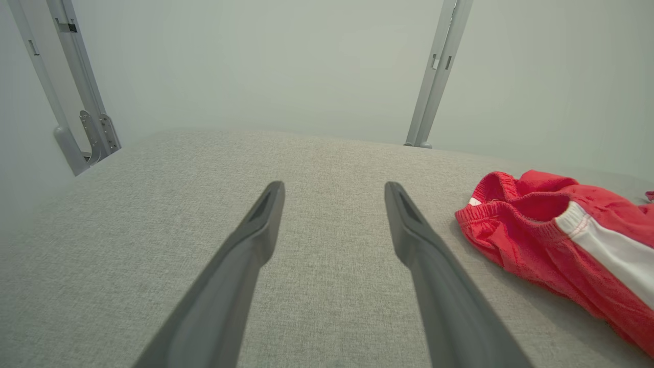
distance camera to the spot at pixel (352, 164): 37.2cm
farther target (the garment at pixel (556, 230), the spot at pixel (380, 40)): the spot at pixel (380, 40)
the spot at pixel (106, 94) camera depth: 74.2cm
larger camera distance the spot at pixel (232, 280) or the spot at pixel (90, 198): the spot at pixel (90, 198)
further back: the spot at pixel (51, 110) or the spot at pixel (265, 331): the spot at pixel (51, 110)
the spot at pixel (51, 110) → the garment at pixel (556, 230) length: 104.0cm
